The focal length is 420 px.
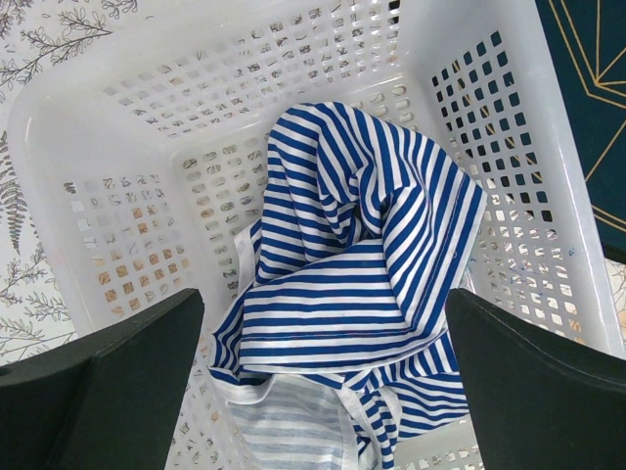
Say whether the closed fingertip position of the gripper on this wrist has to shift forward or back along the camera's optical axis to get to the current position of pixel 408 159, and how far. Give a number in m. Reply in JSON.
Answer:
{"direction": "forward", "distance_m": 0.105}

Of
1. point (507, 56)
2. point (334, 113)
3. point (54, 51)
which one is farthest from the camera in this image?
point (54, 51)

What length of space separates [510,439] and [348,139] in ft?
0.656

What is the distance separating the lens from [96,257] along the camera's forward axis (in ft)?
0.747

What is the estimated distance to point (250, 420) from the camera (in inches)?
10.74

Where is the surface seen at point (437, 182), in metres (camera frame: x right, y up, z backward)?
(0.080, 0.033, -0.266)

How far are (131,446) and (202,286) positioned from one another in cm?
22.5

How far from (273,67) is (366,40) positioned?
0.057m

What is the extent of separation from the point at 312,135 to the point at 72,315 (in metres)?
0.170

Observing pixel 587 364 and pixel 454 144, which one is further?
pixel 454 144

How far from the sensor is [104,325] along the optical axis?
22.1 cm

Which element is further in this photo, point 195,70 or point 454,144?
point 454,144

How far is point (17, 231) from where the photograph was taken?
1.099 feet

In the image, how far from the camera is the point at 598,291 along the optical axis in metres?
0.198

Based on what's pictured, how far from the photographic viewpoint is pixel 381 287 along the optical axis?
0.267m

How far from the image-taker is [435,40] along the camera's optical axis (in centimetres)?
24.6

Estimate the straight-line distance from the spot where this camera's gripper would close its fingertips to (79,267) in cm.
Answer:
13.9

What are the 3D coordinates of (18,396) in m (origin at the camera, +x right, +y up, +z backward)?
(-0.043, -0.023, -0.062)

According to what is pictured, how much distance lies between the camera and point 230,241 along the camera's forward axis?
31.8cm

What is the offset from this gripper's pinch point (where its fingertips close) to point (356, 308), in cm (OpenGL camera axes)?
(2.3, -2.7, -12.2)

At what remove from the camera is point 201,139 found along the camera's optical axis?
30.4 centimetres

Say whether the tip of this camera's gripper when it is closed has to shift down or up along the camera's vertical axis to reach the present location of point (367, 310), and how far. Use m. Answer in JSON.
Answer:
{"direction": "down", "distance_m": 0.029}

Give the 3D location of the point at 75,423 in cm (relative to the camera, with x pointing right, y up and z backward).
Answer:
(-4.2, -3.4, -7.6)

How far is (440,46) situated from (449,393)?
0.747 feet

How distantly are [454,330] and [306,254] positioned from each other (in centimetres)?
15.7

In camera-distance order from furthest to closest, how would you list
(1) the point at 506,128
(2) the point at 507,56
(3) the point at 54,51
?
(3) the point at 54,51
(1) the point at 506,128
(2) the point at 507,56

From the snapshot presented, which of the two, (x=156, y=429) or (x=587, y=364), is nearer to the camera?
(x=587, y=364)
